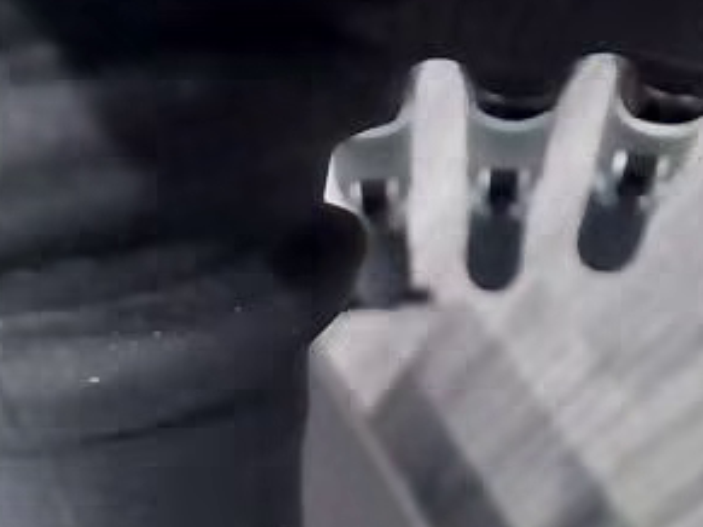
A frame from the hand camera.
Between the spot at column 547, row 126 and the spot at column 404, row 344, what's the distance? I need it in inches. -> 30.7
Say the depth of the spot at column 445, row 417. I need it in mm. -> 874
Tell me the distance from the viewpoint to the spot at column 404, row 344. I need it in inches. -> 36.1
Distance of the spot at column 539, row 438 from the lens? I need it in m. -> 0.762
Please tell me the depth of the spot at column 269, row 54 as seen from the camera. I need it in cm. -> 5.4
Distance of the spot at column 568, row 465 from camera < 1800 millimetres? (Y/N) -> Y
